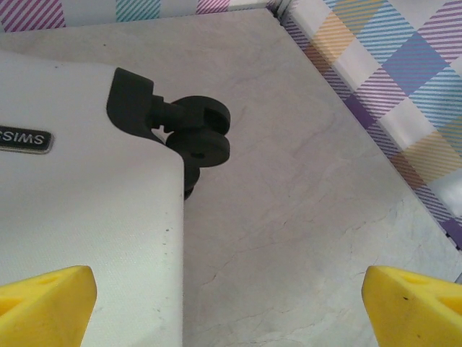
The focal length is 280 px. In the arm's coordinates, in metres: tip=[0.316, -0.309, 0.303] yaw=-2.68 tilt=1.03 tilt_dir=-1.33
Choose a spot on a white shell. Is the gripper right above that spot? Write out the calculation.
White shell: pixel (87, 217)
Spot straight below the gripper: (184, 304)
Error right in the image ≈ -0.056 m
Error up in the image ≈ 0.039 m
Image right, in the arm's axes = (cos(yaw), sin(yaw)) = (cos(-2.68), sin(-2.68)) = (-0.895, -0.445)
Image up, in the arm's axes = (-sin(yaw), cos(yaw)) = (0.445, -0.895)
Move = error right × image right + error up × image up = -0.056 × (-0.895, -0.445) + 0.039 × (0.445, -0.895) = (0.067, -0.010) m
New position = tip + move = (0.316, -0.309) + (0.067, -0.010) = (0.383, -0.319) m
Length of the move = √(0.067² + (-0.010)²) = 0.068 m
Lined up (within 0.02 m)? 0.068 ≥ 0.02, so no
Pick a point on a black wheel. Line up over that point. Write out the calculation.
Black wheel: pixel (198, 133)
Spot straight below the gripper: (184, 304)
Error right in the image ≈ 0.001 m
Error up in the image ≈ 0.112 m
Image right, in the arm's axes = (cos(yaw), sin(yaw)) = (cos(-2.68), sin(-2.68)) = (-0.895, -0.445)
Image up, in the arm's axes = (-sin(yaw), cos(yaw)) = (0.445, -0.895)
Move = error right × image right + error up × image up = 0.001 × (-0.895, -0.445) + 0.112 × (0.445, -0.895) = (0.049, -0.101) m
New position = tip + move = (0.316, -0.309) + (0.049, -0.101) = (0.365, -0.410) m
Length of the move = √(0.049² + (-0.101)²) = 0.112 m
Lined up before the move (within 0.02 m)? 0.112 ≥ 0.02, so no
